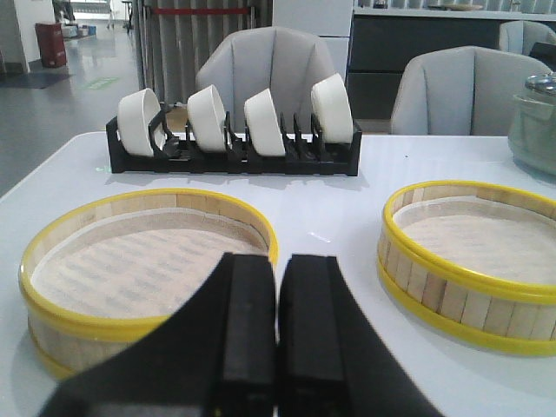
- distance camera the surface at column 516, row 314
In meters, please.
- 0.348 m.
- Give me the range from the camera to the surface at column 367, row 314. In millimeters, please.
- 403 mm.
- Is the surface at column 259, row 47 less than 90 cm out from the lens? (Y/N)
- N.
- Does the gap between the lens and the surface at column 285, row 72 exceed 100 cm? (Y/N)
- Y.
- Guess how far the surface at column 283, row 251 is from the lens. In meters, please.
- 0.500 m.
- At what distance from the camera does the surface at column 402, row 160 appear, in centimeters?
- 78.9 cm.
